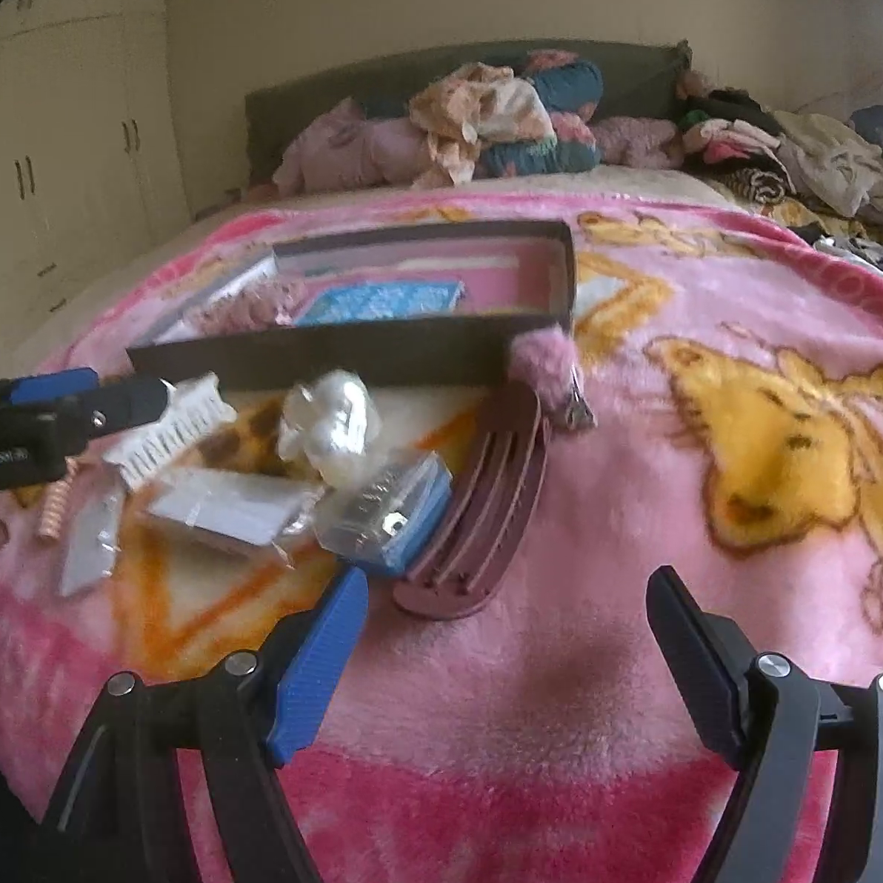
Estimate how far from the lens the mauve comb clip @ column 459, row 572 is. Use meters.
~0.135 meters.

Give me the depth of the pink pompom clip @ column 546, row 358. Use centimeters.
~18.4 centimeters.

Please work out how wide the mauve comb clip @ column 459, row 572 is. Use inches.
~1.1 inches.

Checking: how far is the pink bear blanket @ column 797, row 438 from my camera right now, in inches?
~6.6 inches.

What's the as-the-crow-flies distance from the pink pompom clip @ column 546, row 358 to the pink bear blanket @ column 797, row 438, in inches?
~4.5 inches.

